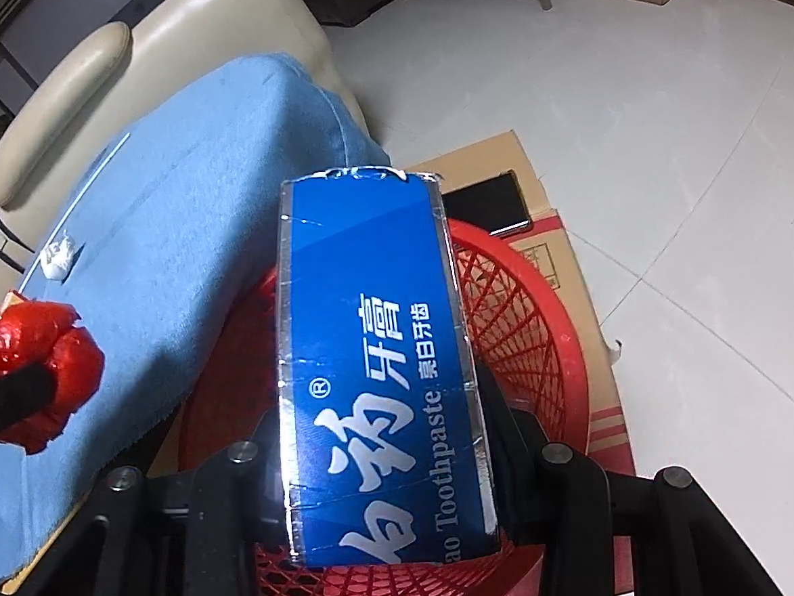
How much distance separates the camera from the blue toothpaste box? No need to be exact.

about 86 millimetres

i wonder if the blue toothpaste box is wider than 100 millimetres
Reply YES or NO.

NO

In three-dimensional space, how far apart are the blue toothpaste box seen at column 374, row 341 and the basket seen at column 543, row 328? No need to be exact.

about 126 millimetres

